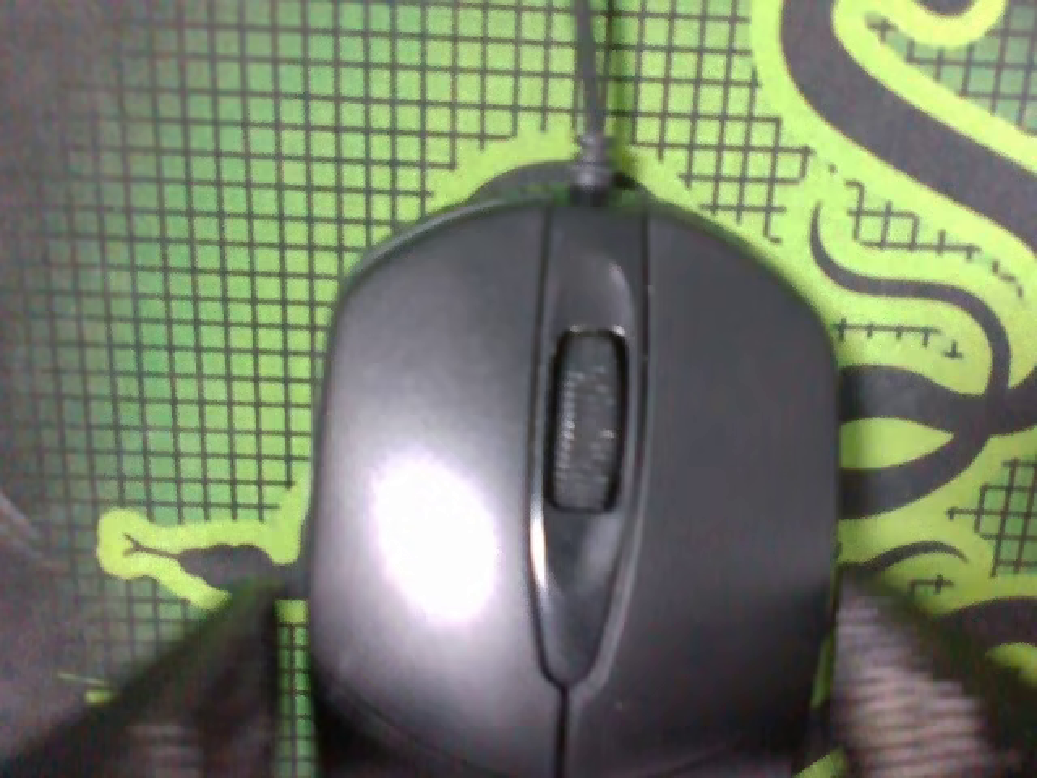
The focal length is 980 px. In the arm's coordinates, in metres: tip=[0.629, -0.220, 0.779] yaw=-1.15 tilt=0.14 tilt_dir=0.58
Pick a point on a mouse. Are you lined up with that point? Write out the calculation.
Mouse: pixel (567, 519)
Going straight down, the gripper lands at: (542, 638)
Error right in the picture ≈ 0.002 m
Error up in the picture ≈ 0.021 m
Picture right, in the arm's axes = (cos(yaw), sin(yaw)) = (cos(-1.15), sin(-1.15)) = (0.408, -0.913)
Picture up, in the arm's axes = (-sin(yaw), cos(yaw)) = (0.913, 0.408)
Move = error right × picture right + error up × picture up = 0.002 × (0.408, -0.913) + 0.021 × (0.913, 0.408) = (0.020, 0.007) m
Target = tip + move = (0.629, -0.220) + (0.020, 0.007) = (0.649, -0.213) m
Distance to move = √(0.020² + 0.007²) = 0.021 m
Lined up (within 0.02 m)? 0.021 ≥ 0.02, so no
